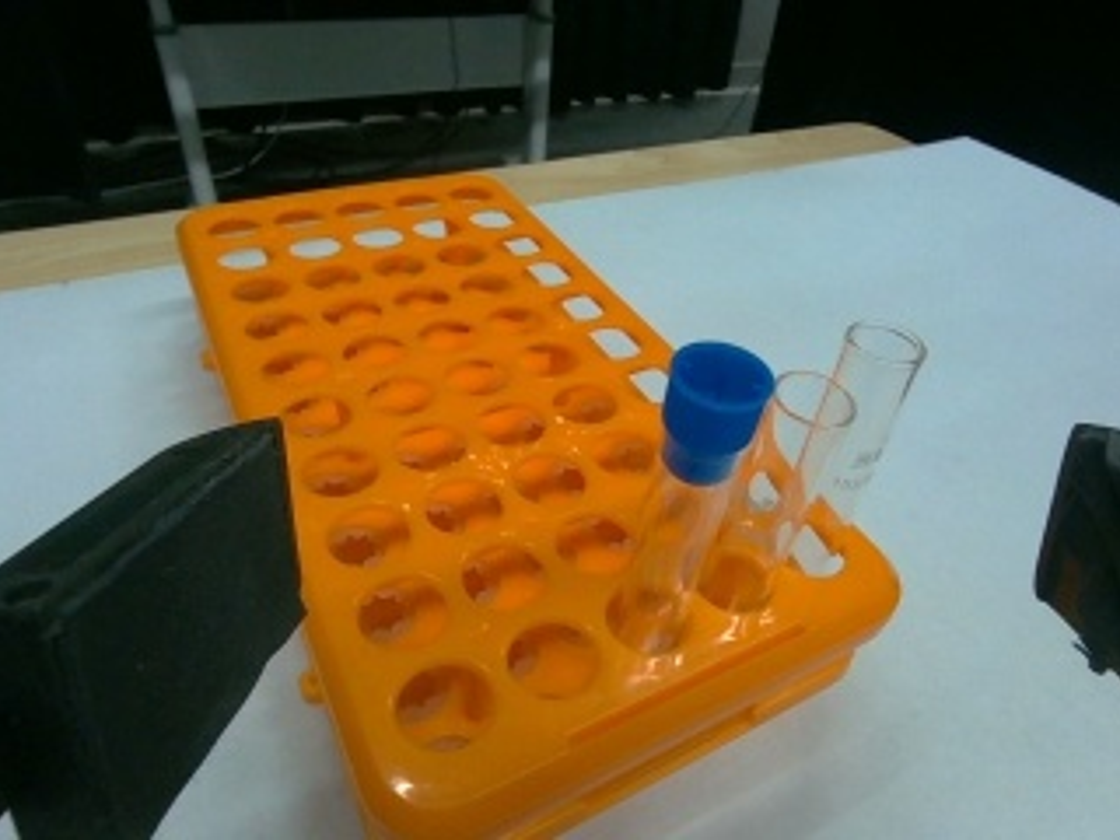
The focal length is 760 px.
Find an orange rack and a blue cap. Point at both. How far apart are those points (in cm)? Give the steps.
Orange rack: pixel (453, 365), depth ≈ 22.0 cm
Blue cap: pixel (722, 383), depth ≈ 12.0 cm
Difference across the image ≈ 6.2 cm
Depth difference = 22.0 - 12.0 = 10.0 cm
Distance = sqrt(difference across the image^2 + depth difference^2) = sqrt(6.2^2 + 10.0^2) = 11.8 cm
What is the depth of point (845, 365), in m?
0.146
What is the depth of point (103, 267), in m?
0.350
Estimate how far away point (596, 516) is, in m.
0.183
